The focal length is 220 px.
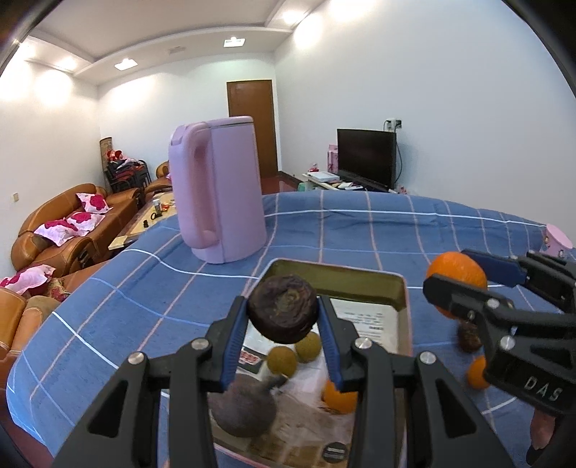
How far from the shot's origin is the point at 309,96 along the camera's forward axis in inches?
98.49

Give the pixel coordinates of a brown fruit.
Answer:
(469, 336)

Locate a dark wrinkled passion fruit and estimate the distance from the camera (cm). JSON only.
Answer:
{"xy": [283, 307], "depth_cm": 10.8}

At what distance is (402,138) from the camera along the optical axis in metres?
1.36

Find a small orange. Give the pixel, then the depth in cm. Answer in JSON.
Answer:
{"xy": [338, 397], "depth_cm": 12.4}

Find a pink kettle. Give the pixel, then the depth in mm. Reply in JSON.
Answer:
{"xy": [220, 190], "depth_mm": 284}

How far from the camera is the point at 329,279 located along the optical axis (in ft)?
0.80

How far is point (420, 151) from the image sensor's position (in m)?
1.24

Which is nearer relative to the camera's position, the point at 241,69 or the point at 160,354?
the point at 160,354

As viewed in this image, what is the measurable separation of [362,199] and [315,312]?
0.34 m

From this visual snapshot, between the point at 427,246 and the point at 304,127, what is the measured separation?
123.79 inches

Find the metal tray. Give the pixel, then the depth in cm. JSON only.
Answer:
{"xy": [403, 288], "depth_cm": 19.4}

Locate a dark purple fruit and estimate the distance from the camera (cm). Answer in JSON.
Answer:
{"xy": [242, 408], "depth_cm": 10.5}

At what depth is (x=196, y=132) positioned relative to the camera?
0.21m

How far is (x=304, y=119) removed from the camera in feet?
9.31

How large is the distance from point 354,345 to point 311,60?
3.24 m

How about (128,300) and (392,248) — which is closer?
(128,300)

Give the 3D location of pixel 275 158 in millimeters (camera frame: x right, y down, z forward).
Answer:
(-122, -1769, 4220)

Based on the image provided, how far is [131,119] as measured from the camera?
2.86 m

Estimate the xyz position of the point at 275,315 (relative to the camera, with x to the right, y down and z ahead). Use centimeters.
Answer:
(-0.3, 3.4, 10.6)

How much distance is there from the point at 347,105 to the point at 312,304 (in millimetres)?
2381

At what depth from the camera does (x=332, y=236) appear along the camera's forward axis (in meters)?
0.37
